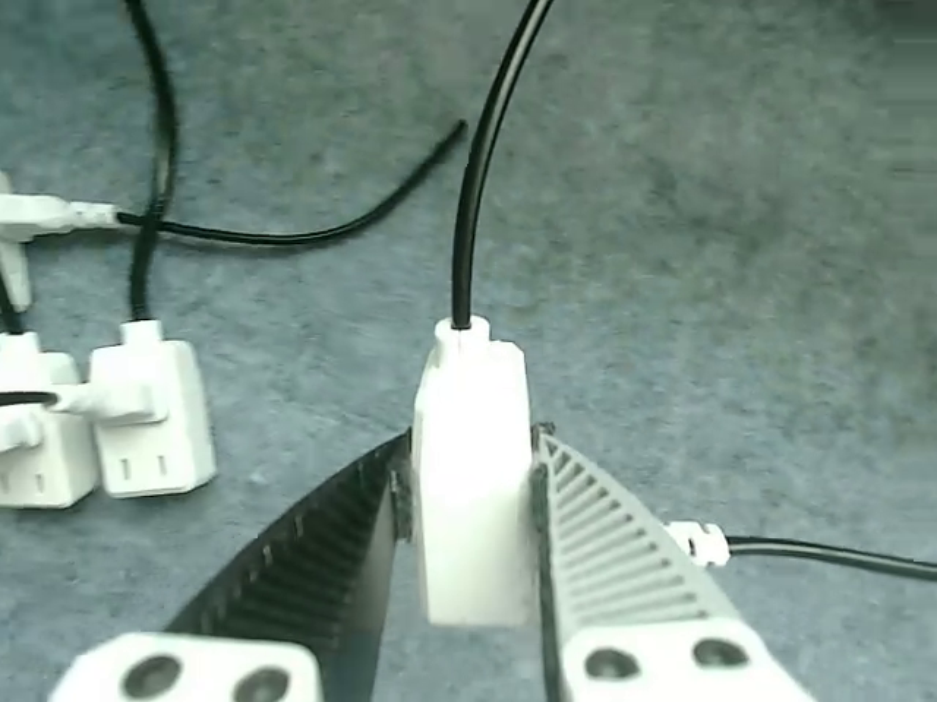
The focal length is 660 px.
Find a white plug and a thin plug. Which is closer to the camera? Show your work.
White plug: at (472, 484), depth ≈ 11.9 cm
Thin plug: at (44, 218), depth ≈ 20.9 cm
Depths: 11.9 < 20.9
Closer to the camera: white plug
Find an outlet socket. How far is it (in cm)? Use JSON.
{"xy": [144, 452], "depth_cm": 21.3}
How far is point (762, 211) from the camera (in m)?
0.214
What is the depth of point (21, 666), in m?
0.242
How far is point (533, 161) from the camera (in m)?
0.217
